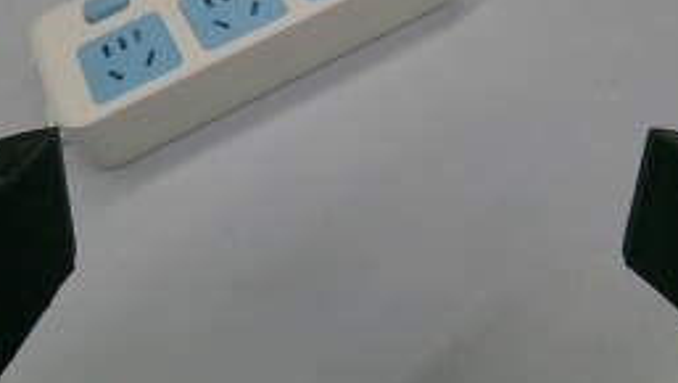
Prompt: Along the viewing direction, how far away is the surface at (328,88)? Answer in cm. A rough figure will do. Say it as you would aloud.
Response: twenty-two centimetres

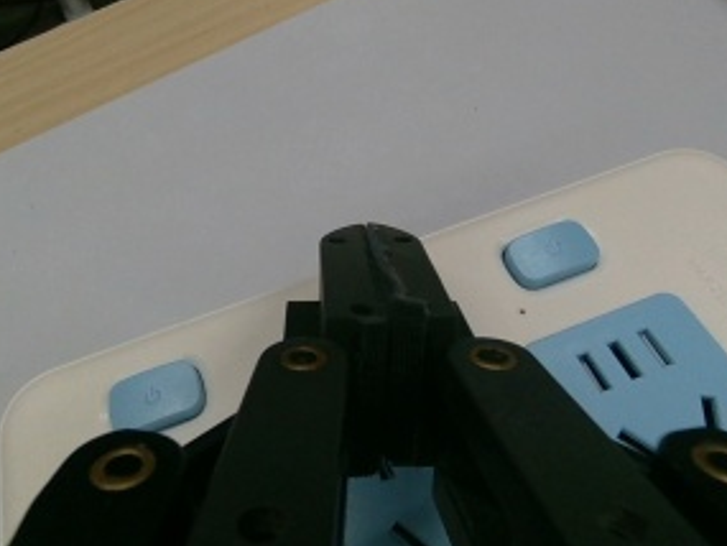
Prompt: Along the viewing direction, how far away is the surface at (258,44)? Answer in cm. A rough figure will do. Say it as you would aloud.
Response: twenty centimetres

